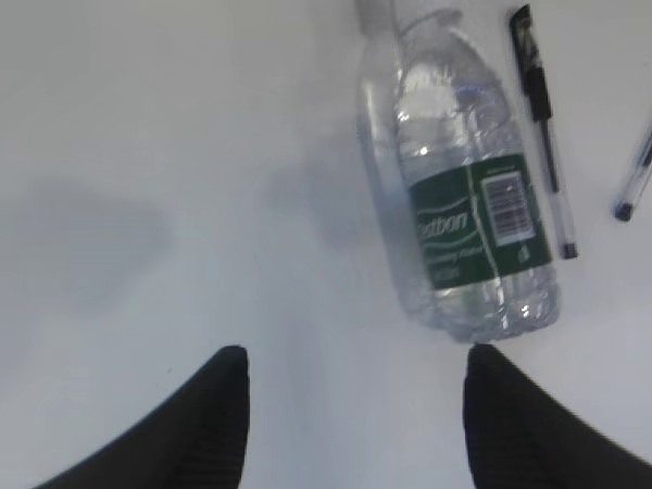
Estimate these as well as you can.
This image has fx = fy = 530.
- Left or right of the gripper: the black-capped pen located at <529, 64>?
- For the black-capped pen located at <529, 64>, it's right.
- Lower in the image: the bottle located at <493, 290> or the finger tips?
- The finger tips are lower in the image.
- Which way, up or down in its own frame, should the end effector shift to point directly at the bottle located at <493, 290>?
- Shift down.
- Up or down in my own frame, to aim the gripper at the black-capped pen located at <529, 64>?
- Go up.
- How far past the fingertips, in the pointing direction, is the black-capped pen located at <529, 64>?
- 23.3 centimetres in the pointing direction.
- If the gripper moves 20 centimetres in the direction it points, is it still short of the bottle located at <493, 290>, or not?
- nope
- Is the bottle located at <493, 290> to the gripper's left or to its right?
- I'd say right.
